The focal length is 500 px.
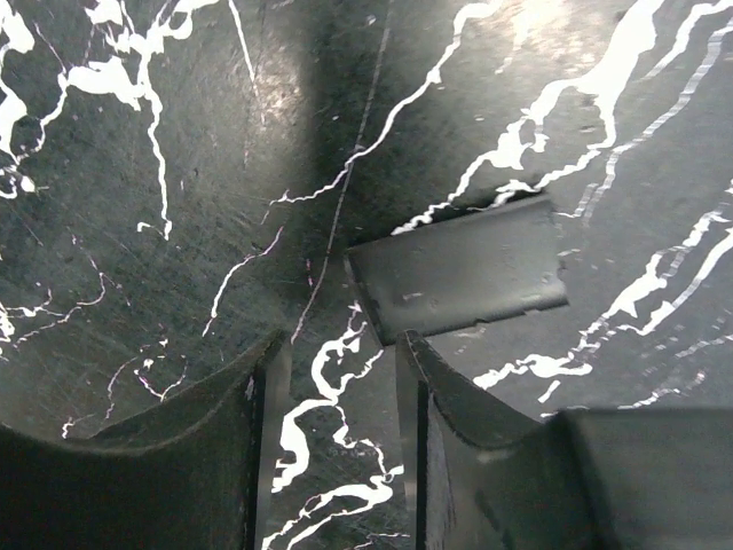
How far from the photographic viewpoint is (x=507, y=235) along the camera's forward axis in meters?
0.150

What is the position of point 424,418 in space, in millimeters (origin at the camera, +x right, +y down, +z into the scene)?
(9, 23, 78)

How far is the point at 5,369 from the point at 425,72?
7.51 inches

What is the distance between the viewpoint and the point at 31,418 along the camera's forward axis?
0.675 ft

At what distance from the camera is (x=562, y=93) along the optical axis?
12.8cm

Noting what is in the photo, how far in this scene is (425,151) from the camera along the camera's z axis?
0.138 meters

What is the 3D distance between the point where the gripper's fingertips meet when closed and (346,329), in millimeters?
23

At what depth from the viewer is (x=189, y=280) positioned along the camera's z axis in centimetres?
16.5

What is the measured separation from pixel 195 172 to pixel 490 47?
0.088m

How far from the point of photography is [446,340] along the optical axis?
17.2 centimetres

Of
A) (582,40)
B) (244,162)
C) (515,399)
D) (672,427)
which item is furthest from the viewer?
(515,399)

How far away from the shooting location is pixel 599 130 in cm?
13.2

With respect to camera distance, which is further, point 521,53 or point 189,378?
point 189,378

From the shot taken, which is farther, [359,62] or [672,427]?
[359,62]

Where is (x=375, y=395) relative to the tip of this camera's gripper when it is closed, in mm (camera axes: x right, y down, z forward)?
(11, 27, 39)

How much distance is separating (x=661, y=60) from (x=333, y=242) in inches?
3.91

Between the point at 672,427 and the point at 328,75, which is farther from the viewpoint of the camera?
the point at 328,75

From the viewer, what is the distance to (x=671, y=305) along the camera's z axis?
160 mm

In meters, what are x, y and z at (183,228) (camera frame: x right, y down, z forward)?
(-0.057, -0.014, 0.155)

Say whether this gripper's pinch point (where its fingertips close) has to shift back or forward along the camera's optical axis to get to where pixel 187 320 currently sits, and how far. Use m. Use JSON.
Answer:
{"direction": "forward", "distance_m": 0.025}

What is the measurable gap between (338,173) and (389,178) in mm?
15

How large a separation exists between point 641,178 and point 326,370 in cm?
11.9

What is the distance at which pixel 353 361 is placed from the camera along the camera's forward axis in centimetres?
18.0

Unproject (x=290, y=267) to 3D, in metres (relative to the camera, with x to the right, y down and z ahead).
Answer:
(-0.024, -0.002, 0.160)

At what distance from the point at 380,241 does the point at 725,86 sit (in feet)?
0.323

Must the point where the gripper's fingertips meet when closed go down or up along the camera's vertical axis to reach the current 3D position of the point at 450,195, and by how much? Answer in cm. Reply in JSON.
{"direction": "up", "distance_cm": 4.2}

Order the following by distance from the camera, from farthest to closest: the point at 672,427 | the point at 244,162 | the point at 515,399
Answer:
the point at 515,399, the point at 244,162, the point at 672,427
